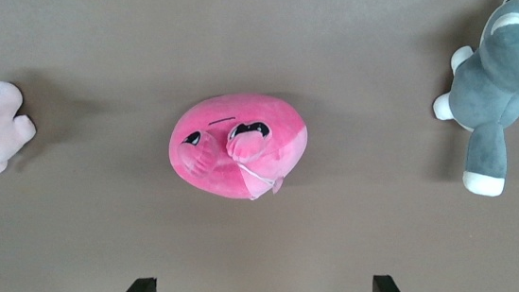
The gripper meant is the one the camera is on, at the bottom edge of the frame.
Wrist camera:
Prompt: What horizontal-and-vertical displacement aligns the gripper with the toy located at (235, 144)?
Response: left: 0.045 meters, then up: 0.039 meters

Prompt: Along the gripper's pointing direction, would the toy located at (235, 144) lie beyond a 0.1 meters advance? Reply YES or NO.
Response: YES

